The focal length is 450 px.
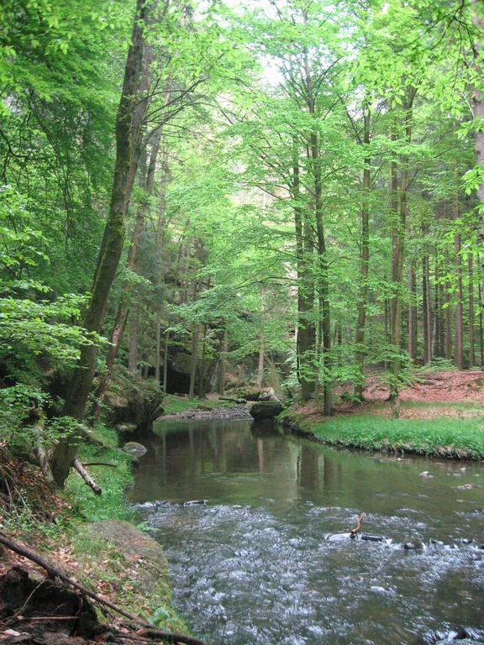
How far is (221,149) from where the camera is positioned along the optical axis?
59.6 ft

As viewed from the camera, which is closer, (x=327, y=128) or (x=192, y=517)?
(x=192, y=517)

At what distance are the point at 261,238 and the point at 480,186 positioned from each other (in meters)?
13.3

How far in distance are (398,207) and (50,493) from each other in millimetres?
16576

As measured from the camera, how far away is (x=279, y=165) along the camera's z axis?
62.5 ft

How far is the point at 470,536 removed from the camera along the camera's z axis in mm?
7352

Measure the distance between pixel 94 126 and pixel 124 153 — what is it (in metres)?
2.14

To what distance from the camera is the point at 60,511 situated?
5879 mm

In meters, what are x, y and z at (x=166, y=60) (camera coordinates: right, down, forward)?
(-1.84, -6.41, 11.06)

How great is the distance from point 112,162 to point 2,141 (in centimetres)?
190

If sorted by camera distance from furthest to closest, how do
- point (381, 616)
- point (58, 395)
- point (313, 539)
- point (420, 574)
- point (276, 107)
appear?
point (276, 107), point (58, 395), point (313, 539), point (420, 574), point (381, 616)

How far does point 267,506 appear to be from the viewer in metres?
9.41

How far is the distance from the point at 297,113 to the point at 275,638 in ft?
48.3

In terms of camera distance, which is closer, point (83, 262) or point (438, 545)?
point (438, 545)

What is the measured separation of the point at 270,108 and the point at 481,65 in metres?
10.8

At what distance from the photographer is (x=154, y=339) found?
31516mm

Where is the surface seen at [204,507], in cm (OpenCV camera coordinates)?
(-77, 381, 932)

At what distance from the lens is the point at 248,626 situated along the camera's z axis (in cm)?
490

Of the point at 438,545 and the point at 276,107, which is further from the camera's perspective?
the point at 276,107

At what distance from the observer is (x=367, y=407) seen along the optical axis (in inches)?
774

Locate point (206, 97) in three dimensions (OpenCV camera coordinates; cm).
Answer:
(-88, -553, 1111)

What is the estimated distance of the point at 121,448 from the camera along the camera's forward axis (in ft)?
51.4

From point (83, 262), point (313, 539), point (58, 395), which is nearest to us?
point (313, 539)
